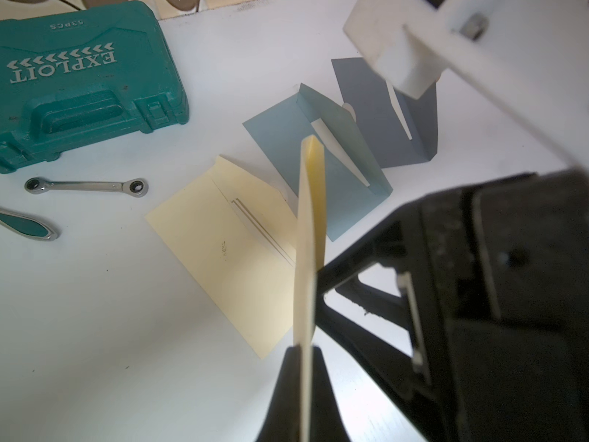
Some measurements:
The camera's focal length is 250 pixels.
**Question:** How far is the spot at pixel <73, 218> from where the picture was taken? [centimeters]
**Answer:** 31.2cm

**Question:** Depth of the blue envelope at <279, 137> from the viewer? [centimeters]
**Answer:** 37.2cm

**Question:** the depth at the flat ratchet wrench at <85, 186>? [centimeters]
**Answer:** 32.0cm

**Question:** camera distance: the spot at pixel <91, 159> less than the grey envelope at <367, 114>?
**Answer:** Yes

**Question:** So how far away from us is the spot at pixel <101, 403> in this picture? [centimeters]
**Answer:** 25.3cm

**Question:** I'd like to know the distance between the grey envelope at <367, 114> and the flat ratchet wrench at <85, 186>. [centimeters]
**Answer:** 41.0cm

